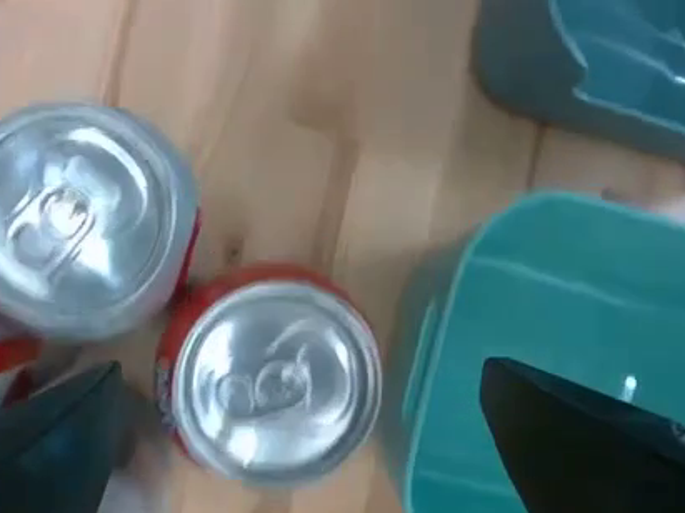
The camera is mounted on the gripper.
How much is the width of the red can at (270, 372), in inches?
Approximately 2.3 inches.

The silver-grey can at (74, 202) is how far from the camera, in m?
Somewhere near 0.132 metres.

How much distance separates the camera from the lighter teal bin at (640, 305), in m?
Maybe 0.277 metres.

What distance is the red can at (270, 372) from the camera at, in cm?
The camera is 13.9 centimetres from the red can at (270, 372).

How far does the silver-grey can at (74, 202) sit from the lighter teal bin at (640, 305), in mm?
Just about 281 millimetres.

